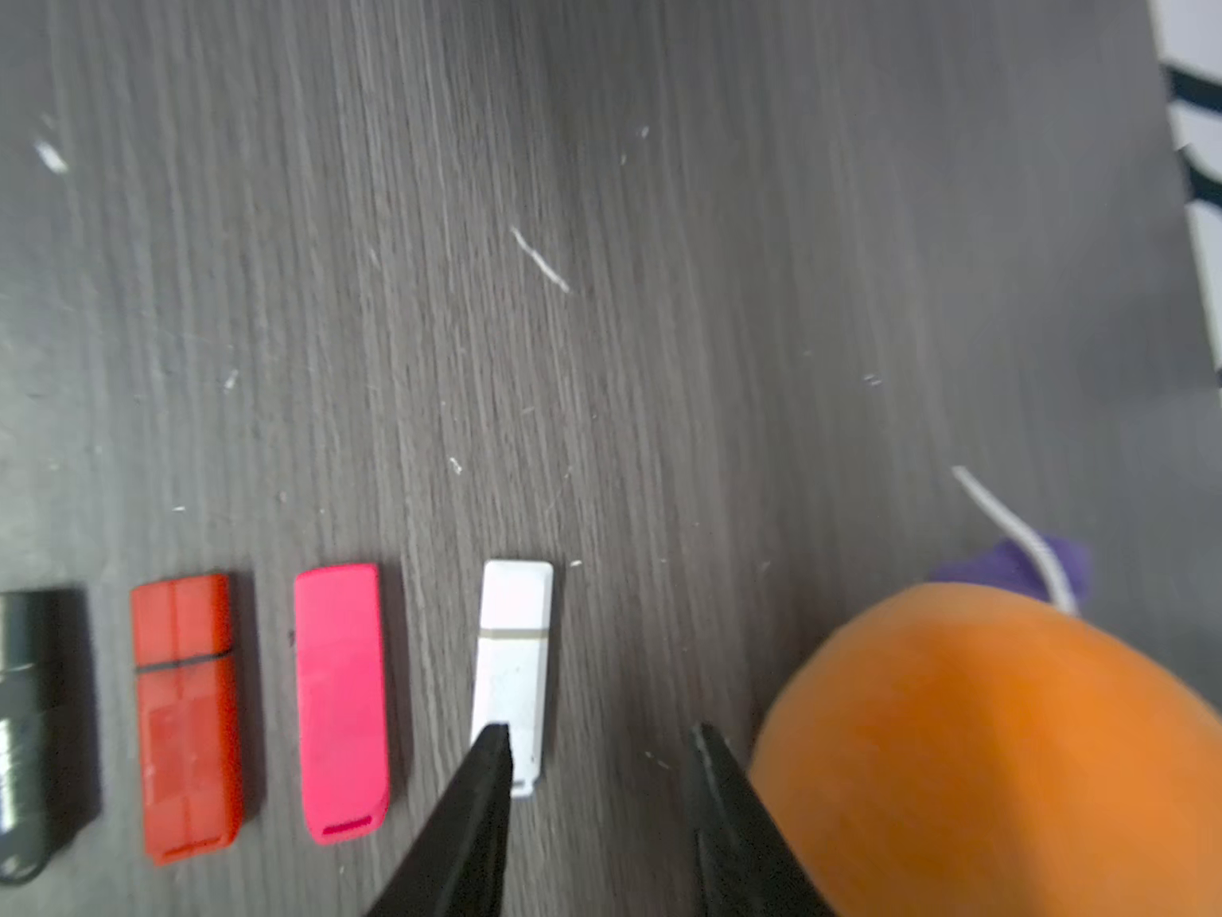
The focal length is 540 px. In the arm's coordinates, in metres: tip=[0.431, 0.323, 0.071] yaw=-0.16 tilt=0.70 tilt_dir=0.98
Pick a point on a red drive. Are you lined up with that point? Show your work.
Red drive: pixel (183, 620)
Spot straight below the gripper: (553, 682)
Offset right in the image ≈ -0.082 m
Offset up in the image ≈ 0.017 m
Image right, in the arm's axes = (cos(yaw), sin(yaw)) = (cos(-0.16), sin(-0.16)) = (0.987, -0.159)
Image up, in the arm's axes = (-sin(yaw), cos(yaw)) = (0.159, 0.987)
Move = offset right × image right + offset up × image up = -0.082 × (0.987, -0.159) + 0.017 × (0.159, 0.987) = (-0.078, 0.030) m
Target = tip + move = (0.431, 0.323) + (-0.078, 0.030) = (0.353, 0.353) m
Distance to move = √((-0.078)² + 0.030²) = 0.084 m
Lined up (within 0.02 m)? 0.084 ≥ 0.02, so no
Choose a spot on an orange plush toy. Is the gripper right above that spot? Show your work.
Orange plush toy: pixel (989, 769)
Spot straight below the gripper: (553, 682)
Offset right in the image ≈ 0.060 m
Offset up in the image ≈ -0.001 m
Image right, in the arm's axes = (cos(yaw), sin(yaw)) = (cos(-0.16), sin(-0.16)) = (0.987, -0.159)
Image up, in the arm's axes = (-sin(yaw), cos(yaw)) = (0.159, 0.987)
Move = offset right × image right + offset up × image up = 0.060 × (0.987, -0.159) + (-0.001) × (0.159, 0.987) = (0.059, -0.011) m
Target = tip + move = (0.431, 0.323) + (0.059, -0.011) = (0.490, 0.312) m
Distance to move = √(0.059² + (-0.011)²) = 0.060 m
Lined up (within 0.02 m)? 0.060 ≥ 0.02, so no
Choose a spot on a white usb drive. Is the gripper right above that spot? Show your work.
White usb drive: pixel (517, 583)
Spot straight below the gripper: (553, 682)
Offset right in the image ≈ -0.010 m
Offset up in the image ≈ 0.023 m
Image right, in the arm's axes = (cos(yaw), sin(yaw)) = (cos(-0.16), sin(-0.16)) = (0.987, -0.159)
Image up, in the arm's axes = (-sin(yaw), cos(yaw)) = (0.159, 0.987)
Move = offset right × image right + offset up × image up = -0.010 × (0.987, -0.159) + 0.023 × (0.159, 0.987) = (-0.006, 0.024) m
Target = tip + move = (0.431, 0.323) + (-0.006, 0.024) = (0.425, 0.347) m
Distance to move = √((-0.006)² + 0.024²) = 0.025 m
Lined up (within 0.02 m)? 0.025 ≥ 0.02, so no
